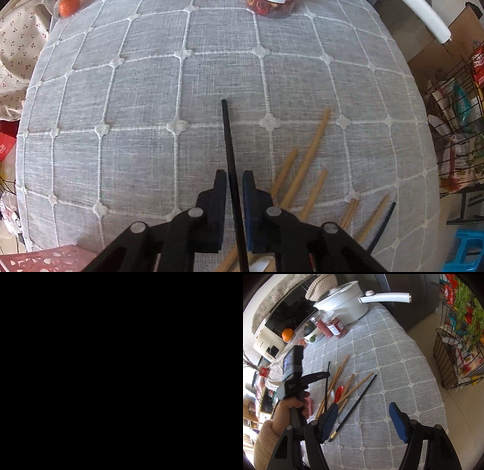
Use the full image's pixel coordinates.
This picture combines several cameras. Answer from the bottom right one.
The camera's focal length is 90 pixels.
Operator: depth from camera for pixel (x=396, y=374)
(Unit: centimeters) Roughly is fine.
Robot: Close to 23 cm.
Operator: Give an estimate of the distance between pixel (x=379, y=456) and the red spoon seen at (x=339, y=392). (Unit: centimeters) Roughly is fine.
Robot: Close to 21 cm.
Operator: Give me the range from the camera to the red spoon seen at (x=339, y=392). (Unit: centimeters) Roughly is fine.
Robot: The camera is 26 cm from the red spoon seen at (x=339, y=392).
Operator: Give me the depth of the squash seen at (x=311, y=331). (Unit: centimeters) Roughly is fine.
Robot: Depth: 38 cm.
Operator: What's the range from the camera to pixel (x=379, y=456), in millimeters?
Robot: Close to 163 mm.
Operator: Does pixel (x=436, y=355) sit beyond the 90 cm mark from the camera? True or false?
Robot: false
